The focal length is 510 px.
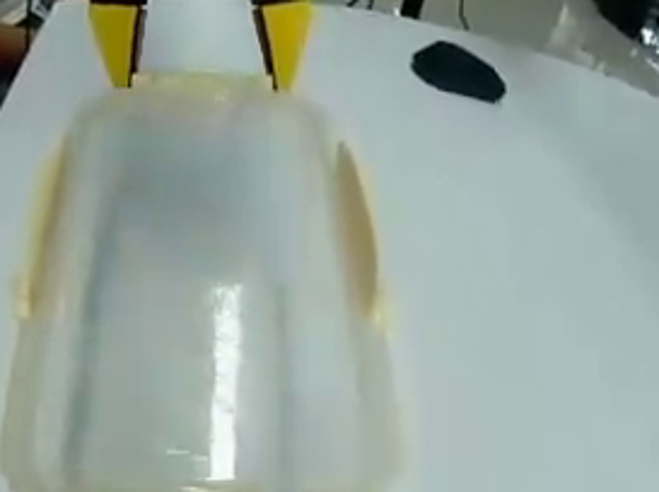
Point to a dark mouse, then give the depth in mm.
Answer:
(457,68), 495 mm

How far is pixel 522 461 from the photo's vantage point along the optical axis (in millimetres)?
272

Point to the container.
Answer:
(199, 295)

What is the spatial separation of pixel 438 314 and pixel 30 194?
282 mm

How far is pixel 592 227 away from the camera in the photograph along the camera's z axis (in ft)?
1.402

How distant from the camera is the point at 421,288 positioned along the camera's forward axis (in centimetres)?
32.9

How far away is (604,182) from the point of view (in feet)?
1.590

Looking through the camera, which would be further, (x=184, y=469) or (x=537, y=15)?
(x=537, y=15)

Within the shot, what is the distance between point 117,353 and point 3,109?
292 millimetres

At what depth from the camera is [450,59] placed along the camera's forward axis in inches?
19.52

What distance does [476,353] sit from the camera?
1.017 feet

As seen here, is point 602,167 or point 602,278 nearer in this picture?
point 602,278

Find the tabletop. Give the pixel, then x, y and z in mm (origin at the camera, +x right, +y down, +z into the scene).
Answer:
(621,367), at (231, 84, 338)

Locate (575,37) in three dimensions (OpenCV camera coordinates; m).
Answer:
(1.766, -1.395, 2.992)

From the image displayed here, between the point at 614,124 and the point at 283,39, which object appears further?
the point at 614,124

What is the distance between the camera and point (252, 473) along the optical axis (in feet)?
0.557

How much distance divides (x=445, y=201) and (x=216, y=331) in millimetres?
245

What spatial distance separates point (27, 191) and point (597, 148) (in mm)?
569

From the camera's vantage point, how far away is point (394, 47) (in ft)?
1.758

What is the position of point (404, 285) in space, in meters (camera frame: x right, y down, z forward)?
(0.049, 0.025, 0.327)
